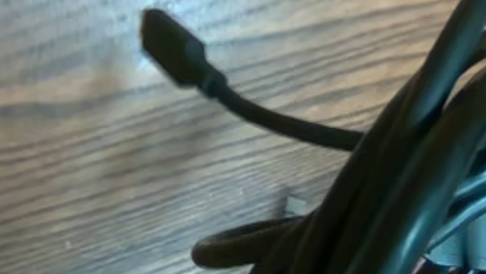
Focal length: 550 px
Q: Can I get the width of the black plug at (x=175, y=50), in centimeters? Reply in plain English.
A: 1.8 cm or so.
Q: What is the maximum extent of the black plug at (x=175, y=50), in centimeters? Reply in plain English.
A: About 3.9 cm.
